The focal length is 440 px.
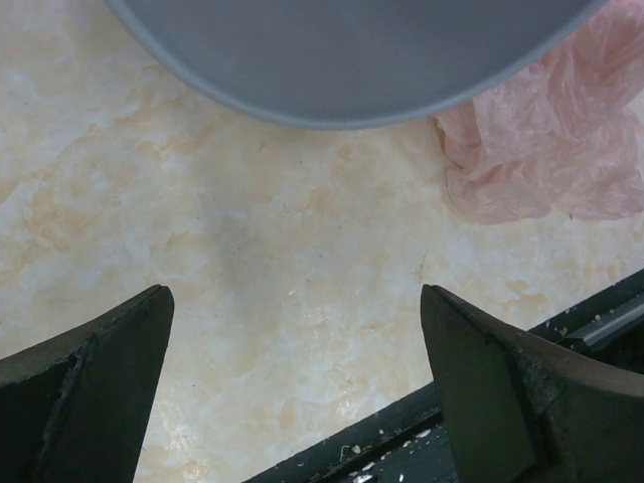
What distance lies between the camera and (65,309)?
27.0 centimetres

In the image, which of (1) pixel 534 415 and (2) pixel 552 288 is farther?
(2) pixel 552 288

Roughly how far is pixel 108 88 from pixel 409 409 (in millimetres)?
341

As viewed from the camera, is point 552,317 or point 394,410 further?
point 552,317

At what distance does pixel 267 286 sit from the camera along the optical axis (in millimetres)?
327

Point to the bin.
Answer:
[343,50]

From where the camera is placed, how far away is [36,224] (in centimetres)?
26.8

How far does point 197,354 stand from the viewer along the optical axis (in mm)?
301

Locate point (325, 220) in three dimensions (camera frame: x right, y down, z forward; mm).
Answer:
(2, -17, 353)

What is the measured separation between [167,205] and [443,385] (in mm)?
237

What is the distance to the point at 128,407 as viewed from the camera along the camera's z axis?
0.108m

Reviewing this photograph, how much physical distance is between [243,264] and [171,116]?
120 millimetres

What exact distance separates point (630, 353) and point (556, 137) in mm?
259

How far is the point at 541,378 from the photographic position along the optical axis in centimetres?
7.8

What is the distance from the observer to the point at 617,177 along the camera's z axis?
433 mm

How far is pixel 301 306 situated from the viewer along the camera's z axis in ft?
1.105

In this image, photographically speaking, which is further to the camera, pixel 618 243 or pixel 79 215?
pixel 618 243

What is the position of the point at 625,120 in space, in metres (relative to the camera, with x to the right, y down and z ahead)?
(0.293, -0.117, 0.436)
